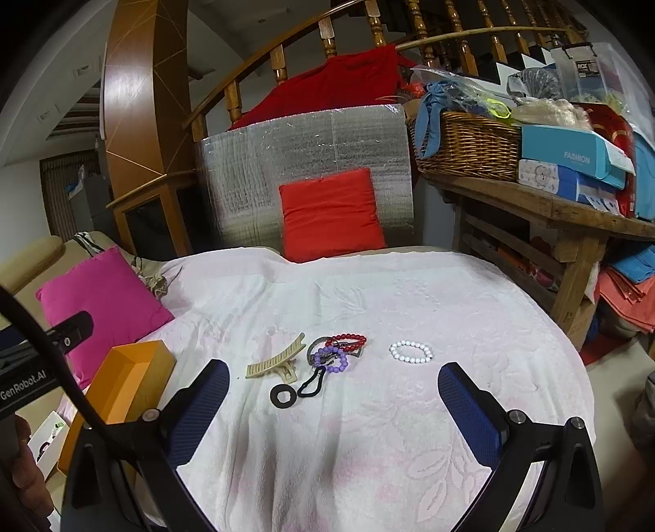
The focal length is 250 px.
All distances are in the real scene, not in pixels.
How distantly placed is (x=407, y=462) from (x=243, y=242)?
1196 mm

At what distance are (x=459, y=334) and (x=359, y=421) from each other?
10.01 inches

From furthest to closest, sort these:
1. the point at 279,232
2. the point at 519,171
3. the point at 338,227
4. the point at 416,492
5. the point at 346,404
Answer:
1. the point at 279,232
2. the point at 338,227
3. the point at 519,171
4. the point at 346,404
5. the point at 416,492

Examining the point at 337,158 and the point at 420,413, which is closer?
the point at 420,413

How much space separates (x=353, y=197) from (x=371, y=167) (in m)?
0.185

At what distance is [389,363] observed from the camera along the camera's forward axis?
401mm

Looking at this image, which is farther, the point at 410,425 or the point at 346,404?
the point at 346,404

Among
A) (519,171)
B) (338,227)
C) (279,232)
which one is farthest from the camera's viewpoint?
(279,232)

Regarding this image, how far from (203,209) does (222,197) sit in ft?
0.410

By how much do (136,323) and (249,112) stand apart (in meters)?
0.995

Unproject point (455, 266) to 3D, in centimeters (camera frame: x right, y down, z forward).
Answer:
(36.4, -6.4, 67.1)

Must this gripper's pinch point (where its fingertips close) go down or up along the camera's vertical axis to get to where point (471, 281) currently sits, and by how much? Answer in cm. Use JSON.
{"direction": "up", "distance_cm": 5.4}

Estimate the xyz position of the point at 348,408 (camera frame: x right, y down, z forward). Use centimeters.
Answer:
(2.6, 17.3, 33.4)

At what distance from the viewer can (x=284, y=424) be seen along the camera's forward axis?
0.321m

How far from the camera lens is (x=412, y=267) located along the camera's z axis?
70.5 cm

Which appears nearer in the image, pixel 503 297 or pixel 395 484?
pixel 395 484

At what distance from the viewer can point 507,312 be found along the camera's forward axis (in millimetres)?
452

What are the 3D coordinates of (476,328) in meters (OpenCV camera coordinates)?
(0.286, 0.079, 0.430)

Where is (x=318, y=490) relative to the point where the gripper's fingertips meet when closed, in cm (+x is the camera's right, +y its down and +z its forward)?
(-1.6, 20.7, 10.2)

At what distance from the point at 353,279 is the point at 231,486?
0.570 m

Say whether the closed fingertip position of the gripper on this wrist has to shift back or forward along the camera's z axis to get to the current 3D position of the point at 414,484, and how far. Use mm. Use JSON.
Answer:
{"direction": "forward", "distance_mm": 92}

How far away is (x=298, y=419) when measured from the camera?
1.070 feet

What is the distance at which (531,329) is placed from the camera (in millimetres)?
391

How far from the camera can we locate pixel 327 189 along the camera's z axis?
1.021 meters

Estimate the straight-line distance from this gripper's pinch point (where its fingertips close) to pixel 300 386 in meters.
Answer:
0.288

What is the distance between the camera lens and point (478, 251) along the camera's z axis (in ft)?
3.415

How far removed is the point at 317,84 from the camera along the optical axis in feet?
2.783
